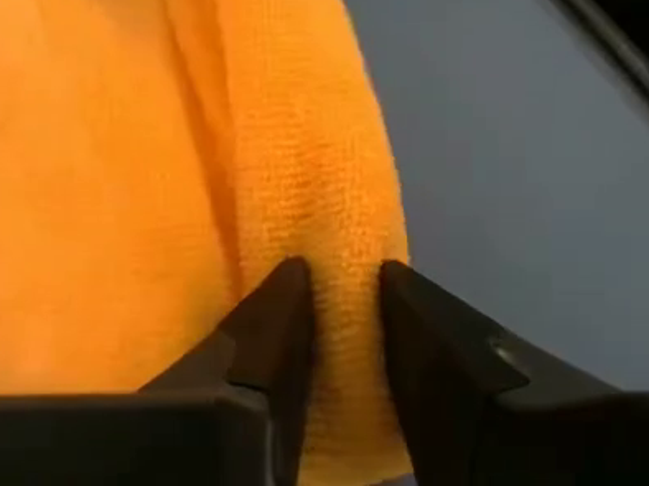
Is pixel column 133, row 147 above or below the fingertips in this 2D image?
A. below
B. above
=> B.
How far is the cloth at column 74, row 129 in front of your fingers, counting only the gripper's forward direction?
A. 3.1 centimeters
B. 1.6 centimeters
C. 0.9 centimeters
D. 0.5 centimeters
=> A.
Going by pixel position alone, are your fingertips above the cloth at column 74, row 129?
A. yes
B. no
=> B.
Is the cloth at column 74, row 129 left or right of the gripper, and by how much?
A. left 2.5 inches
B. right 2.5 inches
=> A.
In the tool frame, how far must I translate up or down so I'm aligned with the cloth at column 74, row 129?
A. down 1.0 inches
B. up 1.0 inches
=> B.
